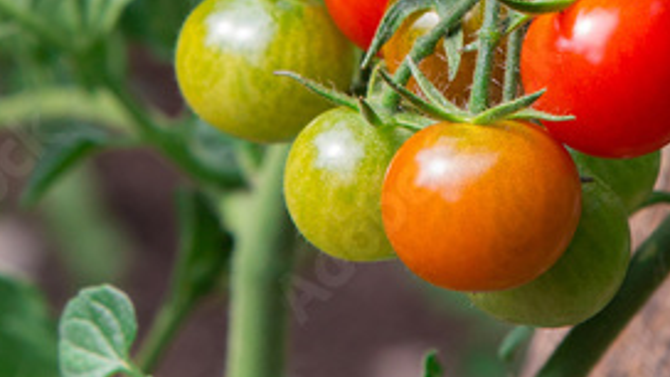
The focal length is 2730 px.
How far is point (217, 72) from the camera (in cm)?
43.8
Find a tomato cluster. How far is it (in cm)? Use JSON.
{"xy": [427, 62], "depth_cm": 42.3}
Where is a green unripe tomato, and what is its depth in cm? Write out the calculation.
Location: (259, 60)
Opposite edges: (176, 72), (353, 48)
Size in the image = √((353 − 176)² + (72 − 48)²) = 179 px
Real size ≈ 2.9 cm
Depth = focal length × real size ÷ size in the image = 2730 × 2.9 ÷ 179 = 44.2 cm
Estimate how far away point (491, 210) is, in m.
0.387
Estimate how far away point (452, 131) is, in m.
0.393
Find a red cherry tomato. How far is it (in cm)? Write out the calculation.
Location: (481, 203)
Opposite edges: (380, 213), (582, 195)
Size in the image = √((582 − 380)² + (213 − 195)²) = 203 px
Real size ≈ 2.9 cm
Depth = focal length × real size ÷ size in the image = 2730 × 2.9 ÷ 203 = 39.0 cm
